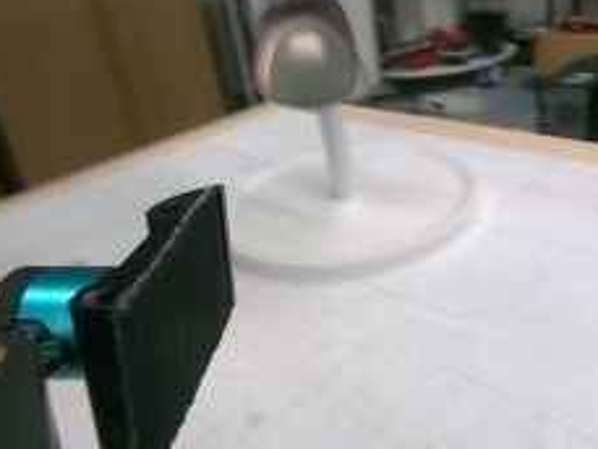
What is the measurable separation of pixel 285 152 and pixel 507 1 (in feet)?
10.77

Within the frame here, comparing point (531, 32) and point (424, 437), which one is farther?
point (531, 32)

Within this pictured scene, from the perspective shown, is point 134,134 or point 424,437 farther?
point 134,134

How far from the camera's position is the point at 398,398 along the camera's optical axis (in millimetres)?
266

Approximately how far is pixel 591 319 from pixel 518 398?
6.9 centimetres

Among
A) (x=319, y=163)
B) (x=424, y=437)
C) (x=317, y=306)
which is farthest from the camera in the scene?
(x=319, y=163)

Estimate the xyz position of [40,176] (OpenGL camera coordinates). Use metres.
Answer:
(-0.735, 0.142, -1.735)

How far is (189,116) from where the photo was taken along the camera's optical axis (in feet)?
6.73

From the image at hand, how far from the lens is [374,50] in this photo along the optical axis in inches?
94.82

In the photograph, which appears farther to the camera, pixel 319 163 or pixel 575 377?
pixel 319 163

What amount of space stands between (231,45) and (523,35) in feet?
6.16

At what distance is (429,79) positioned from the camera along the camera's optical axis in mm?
2959

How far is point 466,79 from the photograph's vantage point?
2952 millimetres

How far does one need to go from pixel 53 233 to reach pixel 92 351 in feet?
1.58

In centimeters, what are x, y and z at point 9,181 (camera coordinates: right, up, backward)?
(-80.9, 12.5, -171.2)

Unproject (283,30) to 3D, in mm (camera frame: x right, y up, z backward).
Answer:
(-9, 122, -354)

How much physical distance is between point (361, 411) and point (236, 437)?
58mm

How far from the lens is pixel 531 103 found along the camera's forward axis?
102.89 inches

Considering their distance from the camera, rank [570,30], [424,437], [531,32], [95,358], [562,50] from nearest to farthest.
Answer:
1. [95,358]
2. [424,437]
3. [562,50]
4. [570,30]
5. [531,32]

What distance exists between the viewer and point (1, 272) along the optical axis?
465 millimetres

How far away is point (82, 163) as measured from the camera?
1.82m

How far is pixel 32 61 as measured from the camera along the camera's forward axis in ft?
5.46

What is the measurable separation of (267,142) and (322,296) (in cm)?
31.3
